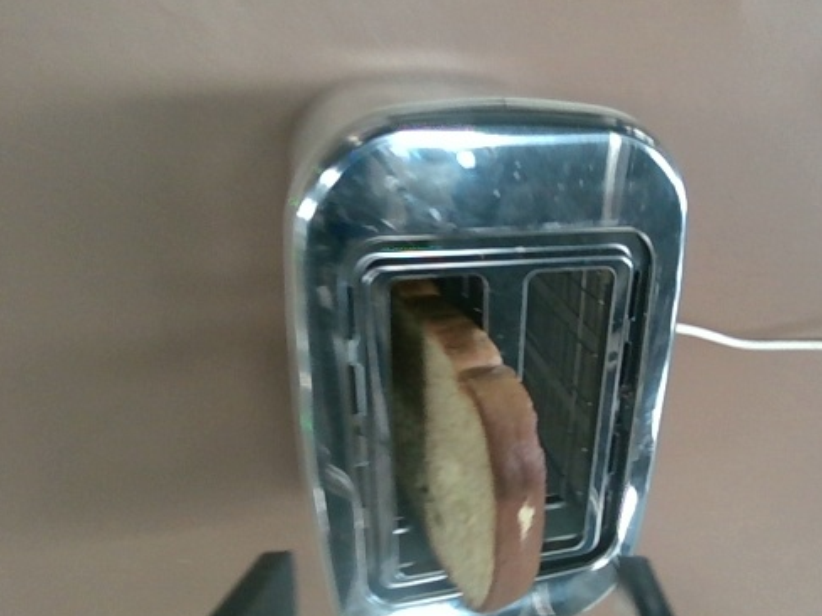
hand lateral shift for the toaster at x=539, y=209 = 2.4 cm to the right
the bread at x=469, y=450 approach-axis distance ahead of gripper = 6.3 cm
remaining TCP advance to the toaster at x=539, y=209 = 8.2 cm
